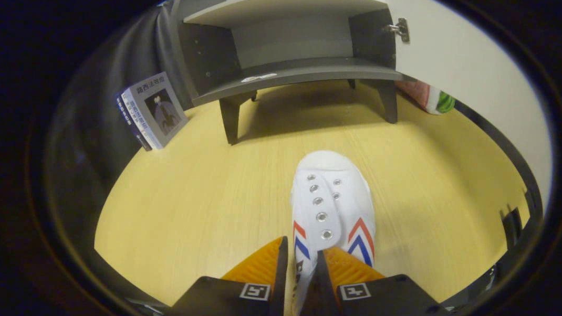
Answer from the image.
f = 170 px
How far does point <396, 260> lie from the point of view of this shot? I need it in millimeters. Digits only.
108
closest to cam between point <312, 189> and point <248, 267>?
point <248, 267>
Let me know the depth of point <184, 233>. I need it in millimeters. Digits only.
185
How much more distant from the viewpoint is point <158, 157> than point <402, 111>? I need it in millimeters. Digits only.
65
Please determine how far apart point <312, 189> and point <248, 267> are. I need it in millimeters. Digits only.
98
How far from point <403, 166> is point <158, 157>? I need it in millimeters. Digits only.
546
Please report the distance between the lens and point <403, 166>. I need it in millimeters. Digits only.
199
